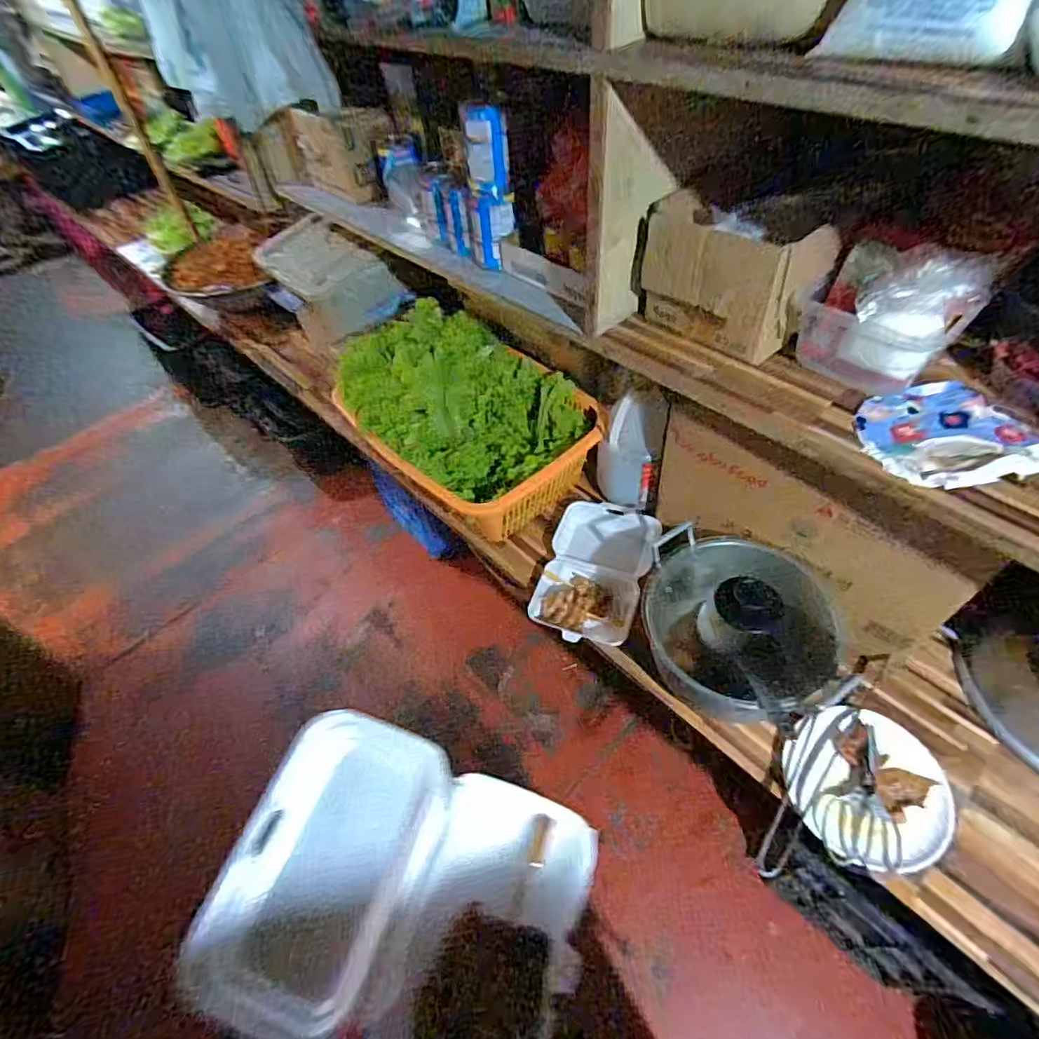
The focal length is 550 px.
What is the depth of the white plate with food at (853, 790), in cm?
73.5
